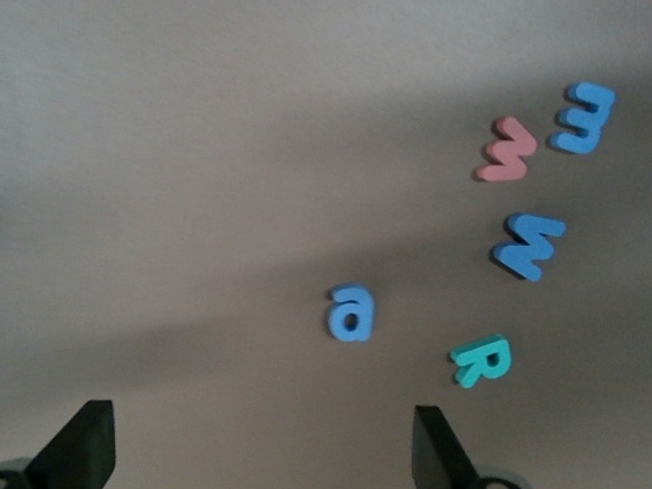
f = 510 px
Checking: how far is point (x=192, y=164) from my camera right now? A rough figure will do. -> approximately 10 inches
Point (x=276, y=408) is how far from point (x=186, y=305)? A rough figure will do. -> approximately 3 inches
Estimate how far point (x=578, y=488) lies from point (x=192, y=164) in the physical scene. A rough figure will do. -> approximately 14 inches
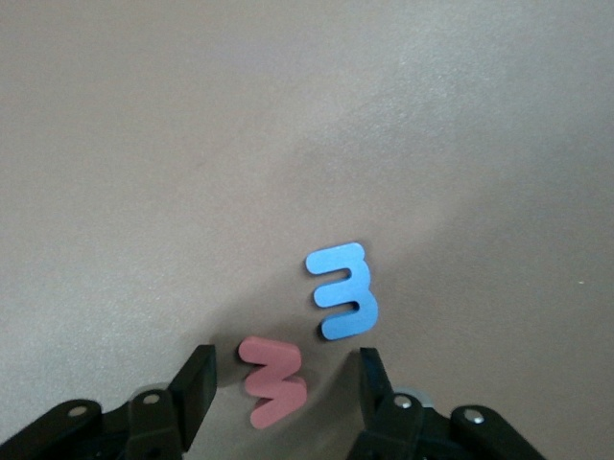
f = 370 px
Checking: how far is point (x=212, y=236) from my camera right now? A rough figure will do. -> approximately 6 inches
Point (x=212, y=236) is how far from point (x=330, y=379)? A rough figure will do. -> approximately 3 inches
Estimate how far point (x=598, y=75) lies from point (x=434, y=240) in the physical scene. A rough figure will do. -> approximately 4 inches
